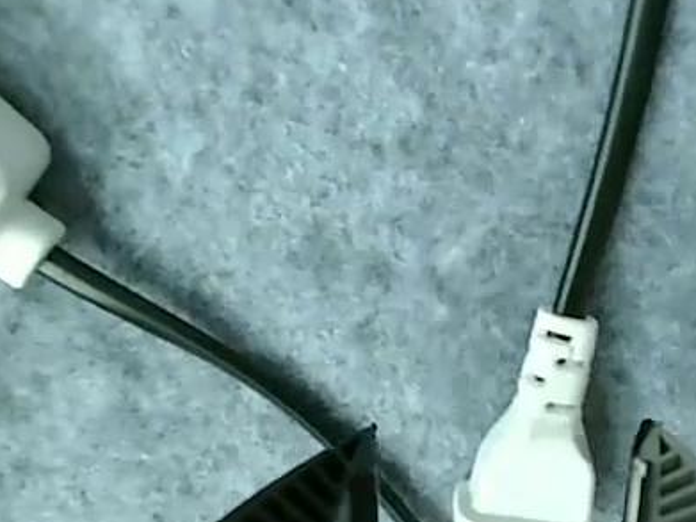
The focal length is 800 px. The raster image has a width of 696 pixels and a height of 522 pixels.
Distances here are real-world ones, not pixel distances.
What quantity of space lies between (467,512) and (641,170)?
6.4 centimetres

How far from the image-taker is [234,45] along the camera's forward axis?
11.9 centimetres

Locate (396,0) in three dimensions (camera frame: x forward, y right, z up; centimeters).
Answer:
(11.5, 0.7, 3.6)

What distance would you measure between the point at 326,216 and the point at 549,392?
4.5 cm

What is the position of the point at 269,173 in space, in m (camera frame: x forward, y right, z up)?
(0.126, -0.012, 0.013)

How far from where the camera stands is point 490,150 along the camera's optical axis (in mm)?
121

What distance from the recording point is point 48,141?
127 millimetres

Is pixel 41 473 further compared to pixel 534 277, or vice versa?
pixel 41 473

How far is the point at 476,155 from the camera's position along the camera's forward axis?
0.122 m

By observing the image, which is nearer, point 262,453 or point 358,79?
point 358,79

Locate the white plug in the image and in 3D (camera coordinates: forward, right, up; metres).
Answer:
(534,462), at (0.129, 0.031, -0.033)

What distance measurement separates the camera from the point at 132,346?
0.138 metres

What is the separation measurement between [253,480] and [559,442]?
56 millimetres

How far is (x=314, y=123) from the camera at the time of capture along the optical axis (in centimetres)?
12.2

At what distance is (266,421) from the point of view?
141 millimetres

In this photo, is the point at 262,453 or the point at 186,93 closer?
the point at 186,93

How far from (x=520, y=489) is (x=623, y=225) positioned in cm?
4.7

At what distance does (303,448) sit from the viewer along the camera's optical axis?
14.3 cm
